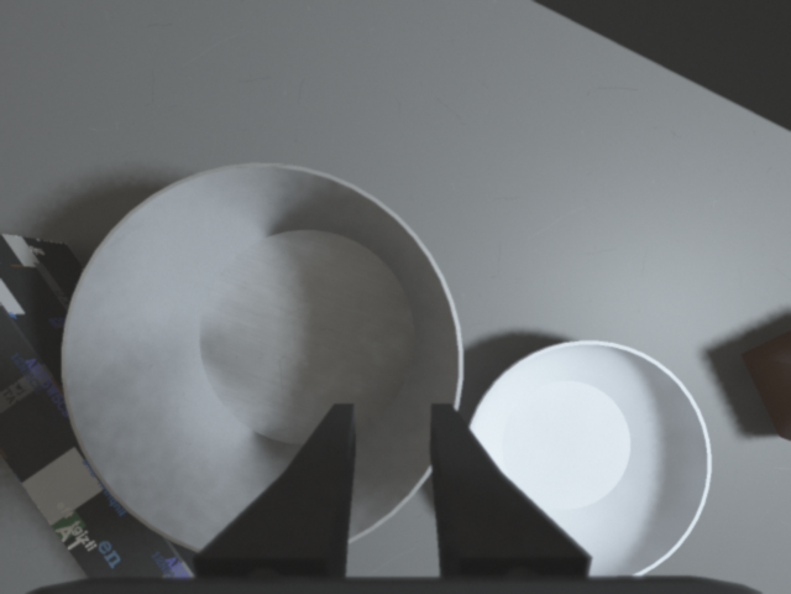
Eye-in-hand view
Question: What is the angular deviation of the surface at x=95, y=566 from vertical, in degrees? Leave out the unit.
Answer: 90

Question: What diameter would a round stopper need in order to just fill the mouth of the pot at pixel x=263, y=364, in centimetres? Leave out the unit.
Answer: 13.6

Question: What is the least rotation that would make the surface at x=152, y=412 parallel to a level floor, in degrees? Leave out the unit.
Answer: 84

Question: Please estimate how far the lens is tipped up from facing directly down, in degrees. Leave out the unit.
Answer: 1

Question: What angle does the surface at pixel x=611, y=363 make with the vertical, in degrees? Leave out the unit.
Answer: 42

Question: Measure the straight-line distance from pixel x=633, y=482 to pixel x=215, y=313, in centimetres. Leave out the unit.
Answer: 23.8

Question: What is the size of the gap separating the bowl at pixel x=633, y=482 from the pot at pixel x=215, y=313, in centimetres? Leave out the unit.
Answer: 2.5

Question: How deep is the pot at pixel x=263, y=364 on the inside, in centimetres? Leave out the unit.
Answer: 9.5

